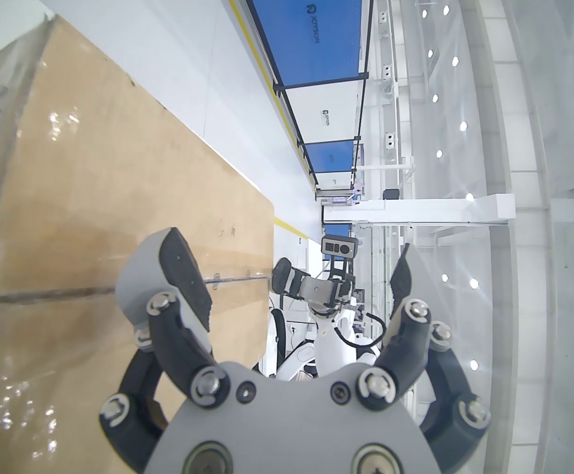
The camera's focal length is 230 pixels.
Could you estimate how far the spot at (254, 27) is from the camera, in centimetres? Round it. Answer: About 208cm.
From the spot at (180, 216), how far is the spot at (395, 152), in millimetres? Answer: Roughly 6877mm.
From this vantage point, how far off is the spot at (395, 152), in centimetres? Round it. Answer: That's 591cm.
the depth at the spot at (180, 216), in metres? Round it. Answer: 0.16m or so.
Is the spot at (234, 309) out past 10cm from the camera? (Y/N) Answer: Y.
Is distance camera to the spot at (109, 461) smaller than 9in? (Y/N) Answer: Y.
